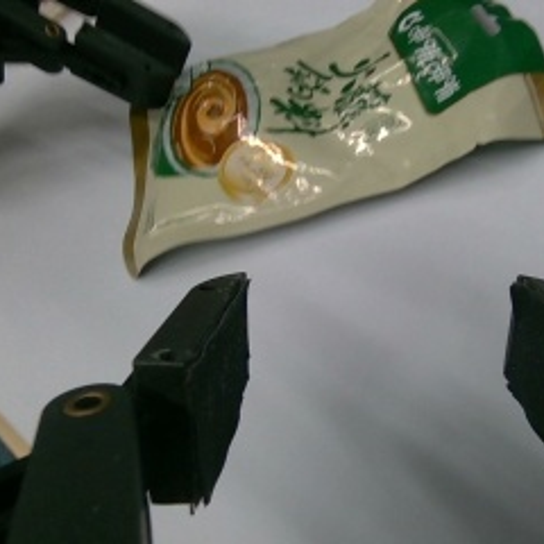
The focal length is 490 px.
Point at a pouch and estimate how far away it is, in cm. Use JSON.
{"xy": [338, 107], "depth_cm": 20.4}
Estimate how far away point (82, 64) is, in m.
0.206
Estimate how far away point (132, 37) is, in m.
0.221
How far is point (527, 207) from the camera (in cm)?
16.4
